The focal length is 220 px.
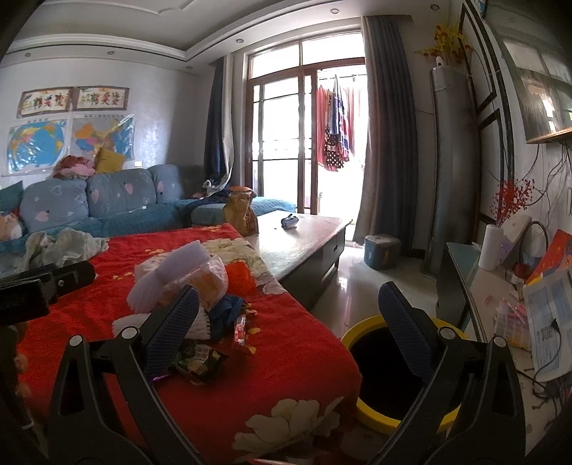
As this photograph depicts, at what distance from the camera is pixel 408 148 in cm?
171.3

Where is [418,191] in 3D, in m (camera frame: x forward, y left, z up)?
(1.776, -1.226, 0.344)

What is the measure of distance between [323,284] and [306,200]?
61.01 inches

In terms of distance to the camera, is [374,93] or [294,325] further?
[374,93]

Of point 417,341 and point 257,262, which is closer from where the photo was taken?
point 417,341

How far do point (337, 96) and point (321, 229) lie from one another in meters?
2.134

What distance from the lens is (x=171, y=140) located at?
2.993m

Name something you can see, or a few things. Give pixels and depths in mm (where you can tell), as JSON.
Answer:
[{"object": "yellow-rimmed bin", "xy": [386, 365], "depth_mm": 378}, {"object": "blue tub", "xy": [383, 250], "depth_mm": 1720}, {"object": "blue sofa", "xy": [100, 204], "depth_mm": 1890}, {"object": "low table", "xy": [300, 240], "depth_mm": 1222}, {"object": "cluttered glass stand", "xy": [501, 293]}, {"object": "brown bag", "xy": [240, 211], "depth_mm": 1214}]

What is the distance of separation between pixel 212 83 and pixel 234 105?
556 mm

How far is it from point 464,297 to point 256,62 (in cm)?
363.3

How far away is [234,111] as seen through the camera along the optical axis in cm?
279.0

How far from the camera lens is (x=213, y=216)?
2.036 meters

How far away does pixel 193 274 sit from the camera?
0.282 m

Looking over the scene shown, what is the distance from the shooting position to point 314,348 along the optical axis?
24.3cm

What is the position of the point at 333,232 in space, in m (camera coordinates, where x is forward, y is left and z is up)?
(1.408, -0.303, -0.027)

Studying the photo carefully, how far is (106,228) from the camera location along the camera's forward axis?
5.052ft

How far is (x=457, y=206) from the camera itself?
1.360 metres
